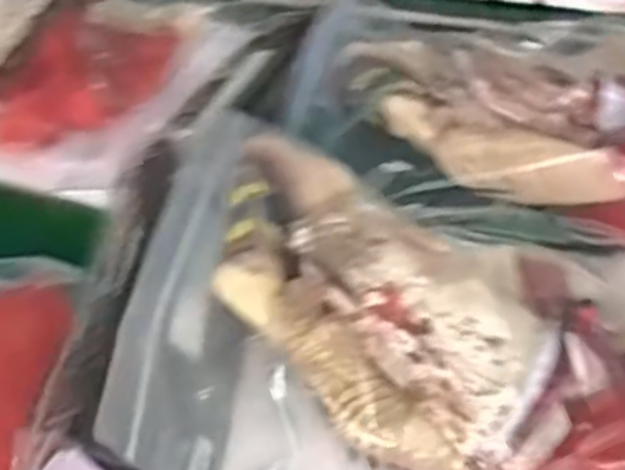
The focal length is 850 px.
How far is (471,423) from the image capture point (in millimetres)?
428

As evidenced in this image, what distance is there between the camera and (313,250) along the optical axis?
503 millimetres

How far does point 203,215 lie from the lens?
50.6 centimetres

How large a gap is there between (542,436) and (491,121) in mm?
354

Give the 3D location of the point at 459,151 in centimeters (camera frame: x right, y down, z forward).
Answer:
(11.9, -6.7, 68.4)

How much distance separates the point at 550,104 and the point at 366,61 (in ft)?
0.58

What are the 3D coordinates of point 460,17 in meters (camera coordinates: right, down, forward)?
(0.160, -0.232, 0.914)

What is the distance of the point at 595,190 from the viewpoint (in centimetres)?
64.4

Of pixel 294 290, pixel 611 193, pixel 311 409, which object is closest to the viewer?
pixel 311 409

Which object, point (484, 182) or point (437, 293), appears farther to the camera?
point (484, 182)

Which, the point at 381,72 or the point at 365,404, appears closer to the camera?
the point at 365,404

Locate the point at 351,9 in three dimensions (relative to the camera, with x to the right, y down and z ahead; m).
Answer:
(0.039, -0.214, 0.827)

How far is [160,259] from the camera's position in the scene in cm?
45.4

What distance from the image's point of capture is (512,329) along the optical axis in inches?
18.42

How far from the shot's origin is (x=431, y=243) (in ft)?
1.64

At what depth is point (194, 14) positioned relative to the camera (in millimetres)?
874

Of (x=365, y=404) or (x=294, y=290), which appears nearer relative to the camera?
(x=365, y=404)

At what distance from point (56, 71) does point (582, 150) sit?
445mm

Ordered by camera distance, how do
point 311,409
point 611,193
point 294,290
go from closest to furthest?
point 311,409, point 294,290, point 611,193

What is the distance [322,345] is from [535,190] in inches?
11.83

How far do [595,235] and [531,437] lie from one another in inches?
10.74

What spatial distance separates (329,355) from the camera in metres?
0.45

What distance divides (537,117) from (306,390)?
0.37 meters
